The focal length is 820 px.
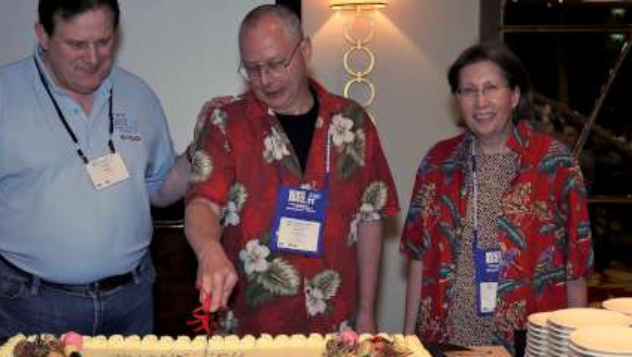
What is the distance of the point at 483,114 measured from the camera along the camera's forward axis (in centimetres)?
224

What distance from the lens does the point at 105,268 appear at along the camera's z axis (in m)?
2.24

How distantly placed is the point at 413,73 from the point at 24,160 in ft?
6.50

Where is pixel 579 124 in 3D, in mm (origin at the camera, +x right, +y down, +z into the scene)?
(1263, -257, 3864)

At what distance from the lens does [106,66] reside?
222 centimetres

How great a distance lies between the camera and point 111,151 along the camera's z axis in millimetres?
2289

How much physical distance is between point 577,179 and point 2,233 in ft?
5.07

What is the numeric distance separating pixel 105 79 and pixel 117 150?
8.4 inches

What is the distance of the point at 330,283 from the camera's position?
225cm

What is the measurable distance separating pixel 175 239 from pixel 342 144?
5.09ft

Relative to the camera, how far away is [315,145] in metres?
2.26

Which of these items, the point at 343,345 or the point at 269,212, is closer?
the point at 343,345

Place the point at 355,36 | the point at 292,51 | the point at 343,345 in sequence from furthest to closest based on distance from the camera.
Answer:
1. the point at 355,36
2. the point at 292,51
3. the point at 343,345

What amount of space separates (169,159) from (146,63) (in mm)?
1312

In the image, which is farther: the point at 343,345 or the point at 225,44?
the point at 225,44

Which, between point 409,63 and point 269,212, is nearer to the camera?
point 269,212

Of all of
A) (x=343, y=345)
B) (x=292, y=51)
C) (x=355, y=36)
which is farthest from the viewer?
(x=355, y=36)

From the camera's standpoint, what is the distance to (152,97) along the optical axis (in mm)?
2509

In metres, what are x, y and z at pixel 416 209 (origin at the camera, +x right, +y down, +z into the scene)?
(0.29, 0.09, 2.38)

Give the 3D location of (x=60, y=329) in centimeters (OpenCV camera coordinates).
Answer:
(-67, 40, 223)

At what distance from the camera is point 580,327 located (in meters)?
1.52

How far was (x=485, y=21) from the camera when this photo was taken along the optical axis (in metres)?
3.67

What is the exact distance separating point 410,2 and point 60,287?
6.95ft
